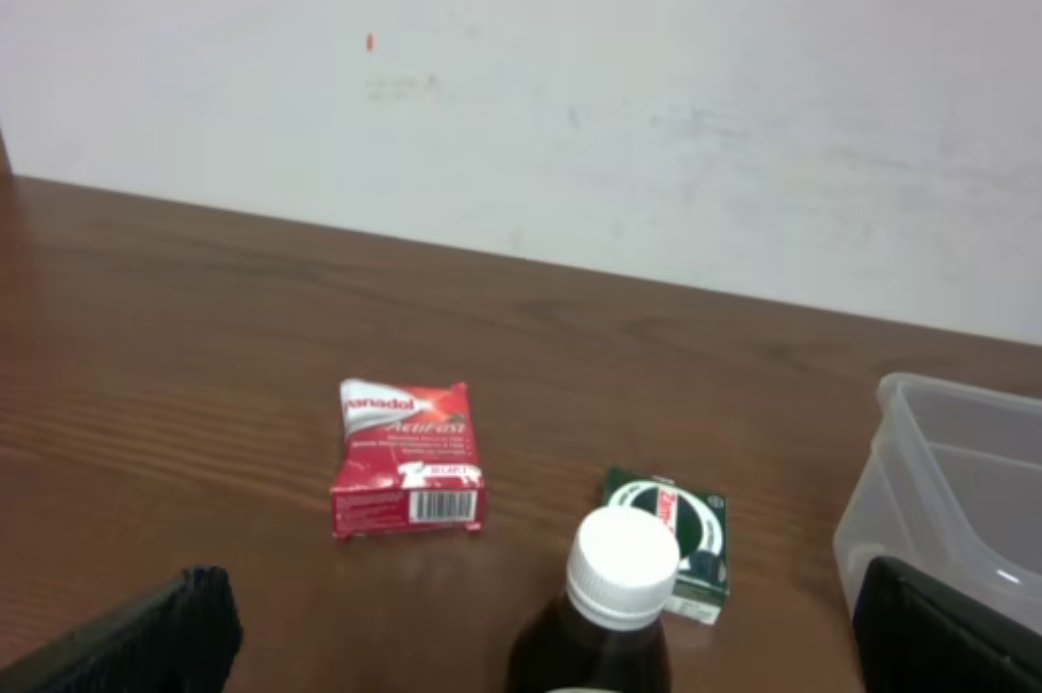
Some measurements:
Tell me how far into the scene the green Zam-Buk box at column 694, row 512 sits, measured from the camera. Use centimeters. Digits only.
31.7
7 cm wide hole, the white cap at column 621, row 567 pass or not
yes
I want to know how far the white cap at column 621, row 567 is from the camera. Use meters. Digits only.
0.175
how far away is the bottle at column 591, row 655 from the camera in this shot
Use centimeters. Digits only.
18.6
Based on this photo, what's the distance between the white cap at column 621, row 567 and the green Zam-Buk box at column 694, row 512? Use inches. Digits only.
6.0
